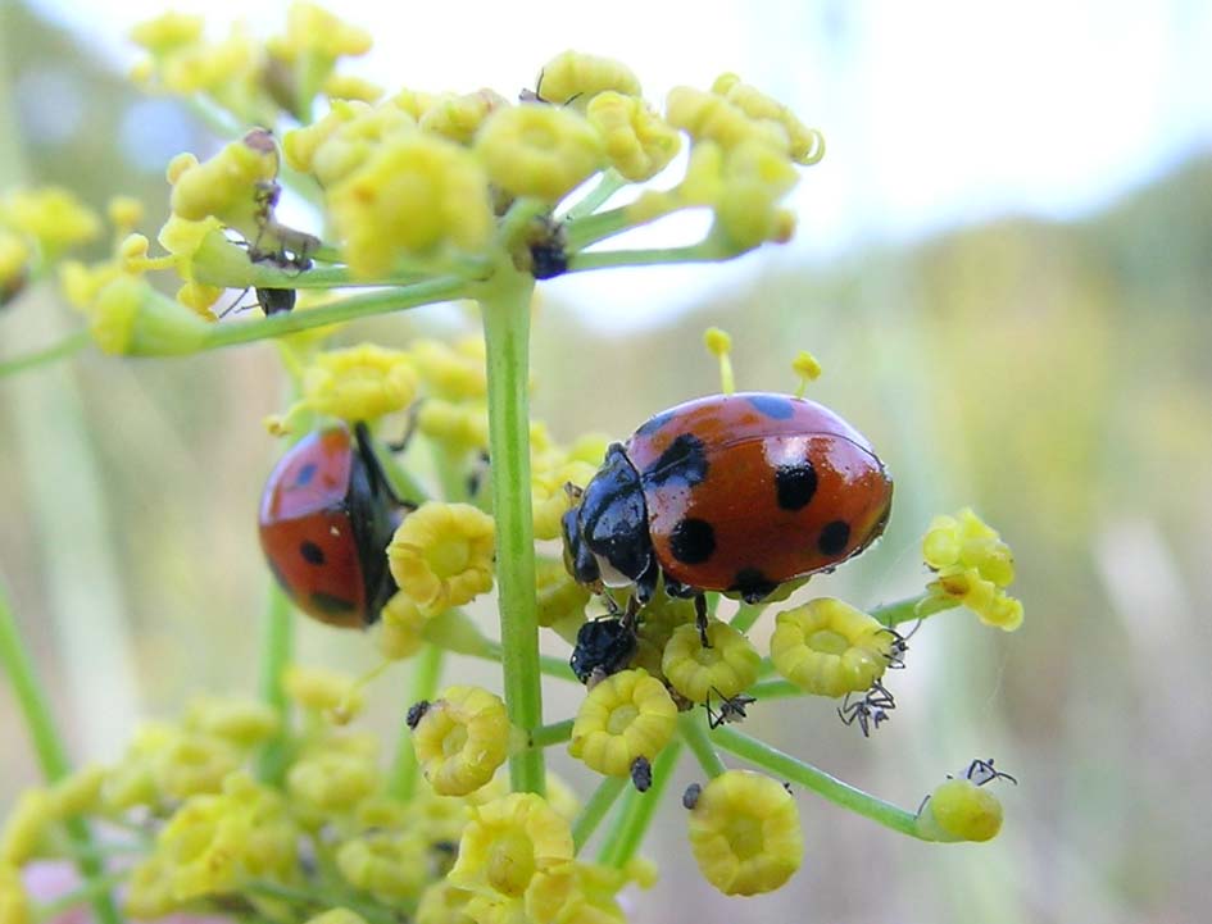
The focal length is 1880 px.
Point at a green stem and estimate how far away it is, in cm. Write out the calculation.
Location: (514, 513)
Endpoints: (503, 267), (526, 790)
Size in the image = sqrt((526 - 503)^2 + (790 - 267)^2) = 524 px
Real size ≈ 1.1 cm
Distance from the camera = focal length * real size / size in the image = 1880 * 1.1 / 524 = 3.9 cm
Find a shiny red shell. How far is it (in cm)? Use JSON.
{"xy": [756, 490], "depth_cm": 4.3}
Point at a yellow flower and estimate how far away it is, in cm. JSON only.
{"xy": [411, 203], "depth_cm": 3.3}
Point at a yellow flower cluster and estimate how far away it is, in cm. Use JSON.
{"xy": [971, 568], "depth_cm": 4.2}
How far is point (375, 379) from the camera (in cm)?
4.6
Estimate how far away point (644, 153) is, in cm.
4.0
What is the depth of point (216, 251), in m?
0.04
